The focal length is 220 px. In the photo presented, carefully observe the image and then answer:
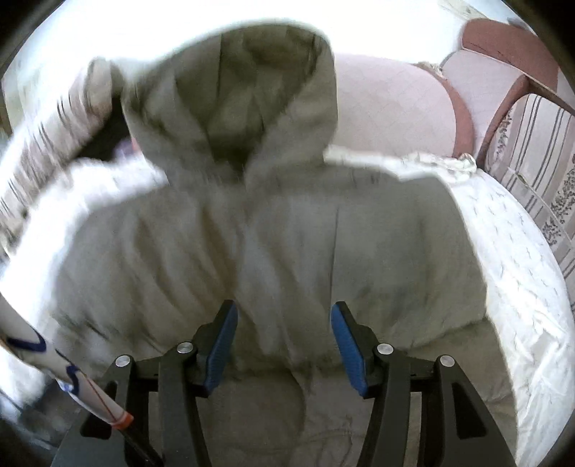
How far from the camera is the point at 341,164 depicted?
30.7 centimetres

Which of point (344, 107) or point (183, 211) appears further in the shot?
point (344, 107)

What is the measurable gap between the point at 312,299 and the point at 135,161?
44.4 cm

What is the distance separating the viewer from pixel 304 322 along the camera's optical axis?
145 millimetres

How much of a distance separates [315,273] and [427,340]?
11.0 centimetres

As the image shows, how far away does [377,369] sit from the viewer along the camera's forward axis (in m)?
0.066

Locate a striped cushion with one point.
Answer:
(539, 162)

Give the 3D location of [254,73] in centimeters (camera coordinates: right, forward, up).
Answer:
(-3.4, 19.5, 20.0)

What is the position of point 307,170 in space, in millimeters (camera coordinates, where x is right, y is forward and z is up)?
(32, 294, 108)

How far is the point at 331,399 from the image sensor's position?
12.8 cm

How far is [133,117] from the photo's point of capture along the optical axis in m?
0.191

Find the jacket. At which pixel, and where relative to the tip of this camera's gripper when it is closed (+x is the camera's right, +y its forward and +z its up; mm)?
[288, 234], offset (2, 41, 47)

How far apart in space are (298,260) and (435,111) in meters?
0.471

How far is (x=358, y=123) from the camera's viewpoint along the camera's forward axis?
0.346 meters

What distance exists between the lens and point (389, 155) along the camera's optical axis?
381 millimetres

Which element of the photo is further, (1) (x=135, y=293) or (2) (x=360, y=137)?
(2) (x=360, y=137)

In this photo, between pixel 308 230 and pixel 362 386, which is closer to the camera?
pixel 362 386

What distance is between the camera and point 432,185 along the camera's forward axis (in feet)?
0.718
